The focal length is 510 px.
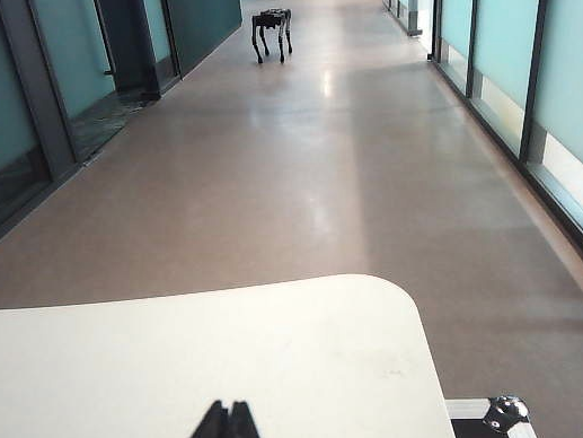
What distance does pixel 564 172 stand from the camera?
6.778 feet

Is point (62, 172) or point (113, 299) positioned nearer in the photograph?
point (113, 299)

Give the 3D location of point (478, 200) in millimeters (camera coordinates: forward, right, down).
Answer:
(2188, 789, -78)

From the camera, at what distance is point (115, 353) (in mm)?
367

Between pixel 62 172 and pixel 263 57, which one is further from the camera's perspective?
pixel 263 57

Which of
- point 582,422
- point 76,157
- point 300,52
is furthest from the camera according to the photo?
point 300,52

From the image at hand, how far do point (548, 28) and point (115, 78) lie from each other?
2.596 metres

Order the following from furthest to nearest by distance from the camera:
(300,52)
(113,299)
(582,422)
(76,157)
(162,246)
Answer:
(300,52) → (76,157) → (162,246) → (113,299) → (582,422)

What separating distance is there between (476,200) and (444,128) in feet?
3.064

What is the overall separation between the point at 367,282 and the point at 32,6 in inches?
103.00

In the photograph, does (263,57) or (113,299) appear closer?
(113,299)

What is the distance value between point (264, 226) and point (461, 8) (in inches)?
83.30

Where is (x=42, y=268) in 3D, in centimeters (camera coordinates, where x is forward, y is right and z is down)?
(195.5, -95.6, 18.8)

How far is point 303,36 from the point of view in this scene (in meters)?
5.631

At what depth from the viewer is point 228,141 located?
3.098 meters

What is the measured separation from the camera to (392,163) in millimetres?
2605

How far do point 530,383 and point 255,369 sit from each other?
1.172 meters

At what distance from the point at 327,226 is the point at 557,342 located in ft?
3.073

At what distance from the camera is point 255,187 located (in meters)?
2.469

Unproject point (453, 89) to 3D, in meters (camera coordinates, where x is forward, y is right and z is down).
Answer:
(3.616, 1.129, -0.898)

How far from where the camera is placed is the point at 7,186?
91.84 inches

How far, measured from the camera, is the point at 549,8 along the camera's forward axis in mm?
2012

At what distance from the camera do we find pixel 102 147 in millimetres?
3192
